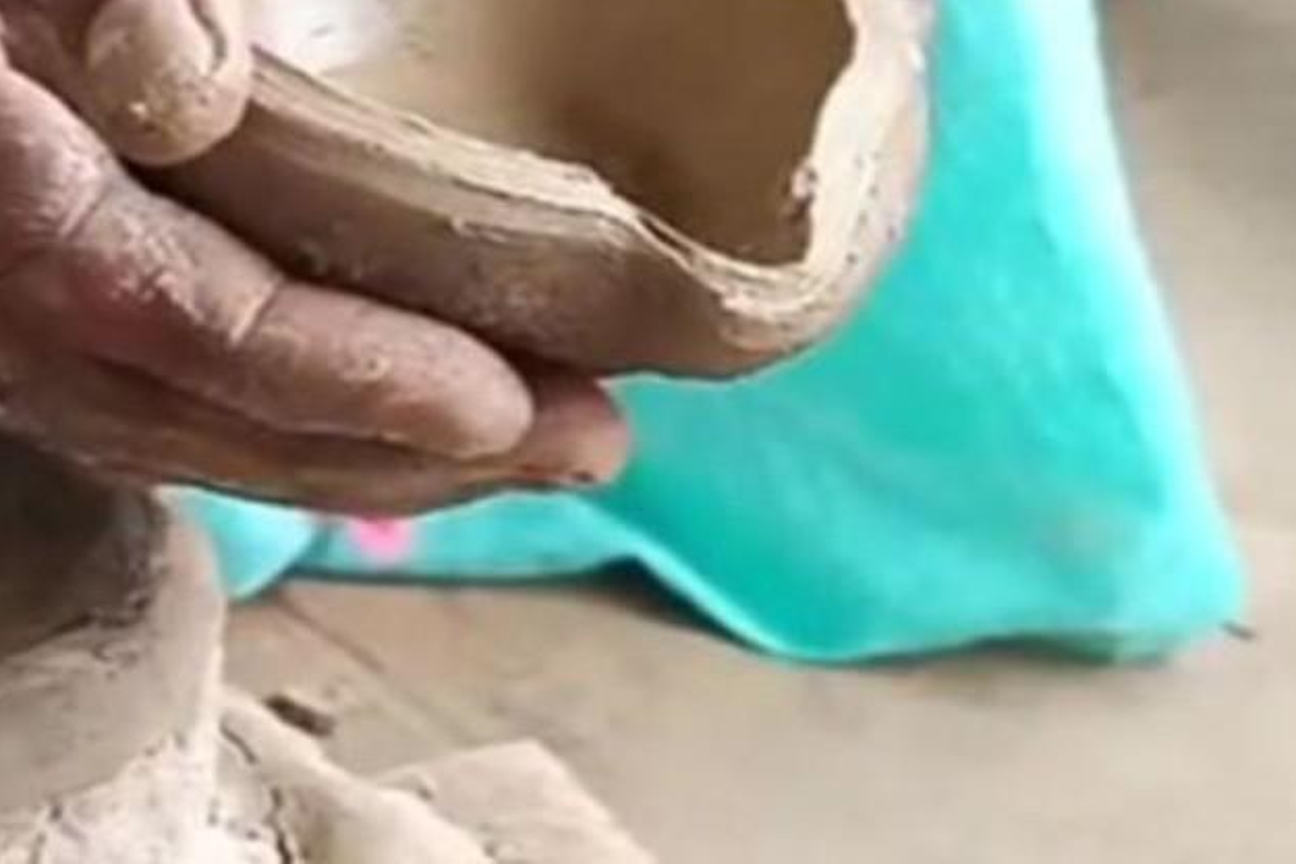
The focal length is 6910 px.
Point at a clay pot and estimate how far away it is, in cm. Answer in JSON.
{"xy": [560, 106], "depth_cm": 81.1}
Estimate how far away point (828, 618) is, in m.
1.061
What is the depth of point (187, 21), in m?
0.680
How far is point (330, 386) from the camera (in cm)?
71.3
